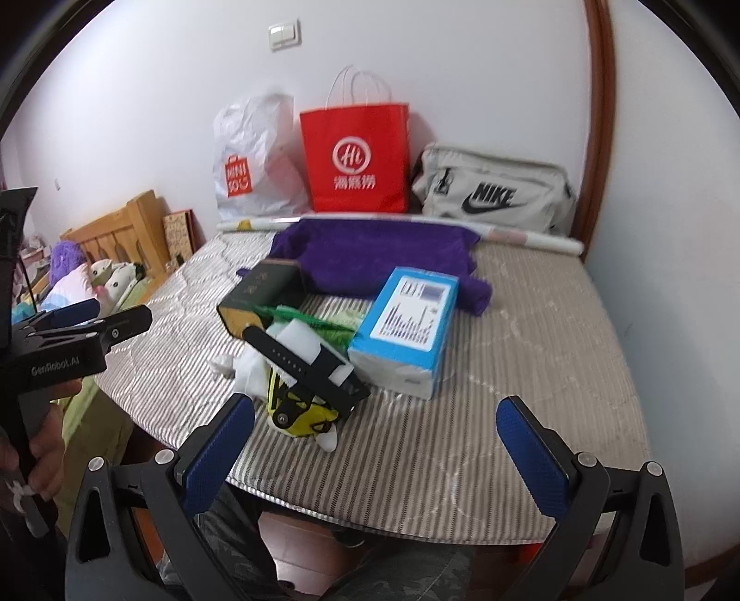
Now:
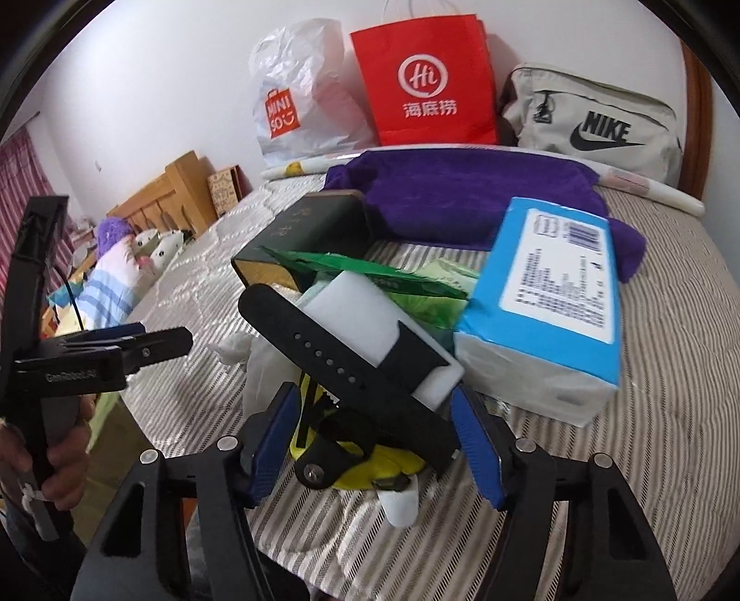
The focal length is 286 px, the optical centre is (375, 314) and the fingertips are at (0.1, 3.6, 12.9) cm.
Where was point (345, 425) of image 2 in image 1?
[297, 393]
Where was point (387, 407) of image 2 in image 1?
[317, 384]
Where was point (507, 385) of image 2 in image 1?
[377, 374]
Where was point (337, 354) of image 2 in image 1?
[292, 358]
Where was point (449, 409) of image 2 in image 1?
[347, 386]
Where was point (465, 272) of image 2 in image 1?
[361, 316]
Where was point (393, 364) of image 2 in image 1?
[318, 364]
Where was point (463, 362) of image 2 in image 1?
[353, 363]
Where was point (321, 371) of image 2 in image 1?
[285, 366]
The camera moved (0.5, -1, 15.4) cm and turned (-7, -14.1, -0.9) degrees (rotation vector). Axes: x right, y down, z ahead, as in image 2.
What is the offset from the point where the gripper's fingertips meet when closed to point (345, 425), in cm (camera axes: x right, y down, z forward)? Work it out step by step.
Same point in image 1: (297, 393)
Lens distortion: small
Corrected for the turn = (297, 393) rotated by (7, 14.1, 0.9) degrees = (369, 354)
Disparity in y = 354 - 425 = -71 px
Pixels from centre = 354 - 314 = 40 px
Depth = (focal length * move down - pixels from centre * move ahead) / disparity = (286 * (-1) - 40 * 15.4) / (-71) = (-286 - 616) / (-71) = -902 / (-71) = 12.7 cm
Right of the camera ≈ -1.4 cm
Down from the camera ≈ 5.2 cm
From the fingertips = (right, down, depth) - fingertips = (-1.4, 5.2, 12.7) - (0.1, 3.6, 12.9) = (-1.5, 1.6, -0.2) cm
Between the fingers? maybe
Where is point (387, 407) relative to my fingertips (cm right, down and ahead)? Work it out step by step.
Same point in image 1: (317, 384)
Lens distortion: small
Corrected for the turn = (317, 384) rotated by (7, 14.1, 0.9) degrees = (388, 346)
Disparity in y = 346 - 407 = -61 px
Pixels from centre = 346 - 314 = 32 px
Depth = (focal length * move down - pixels from centre * move ahead) / disparity = (286 * (-1) - 32 * 15.4) / (-61) = (-286 - 492.8) / (-61) = -778.8 / (-61) = 12.8 cm
Right of the camera = (x - centre x) * depth / focal length = (387 - 375) * 12.8 / 286 = 0.5 cm
Down from the camera = (y - centre y) * depth / focal length = (407 - 314) * 12.8 / 286 = 4.2 cm
From the fingertips = (right, down, depth) - fingertips = (0.5, 4.2, 12.8) - (0.1, 3.6, 12.9) = (0.4, 0.6, -0.1) cm
Between the fingers? yes
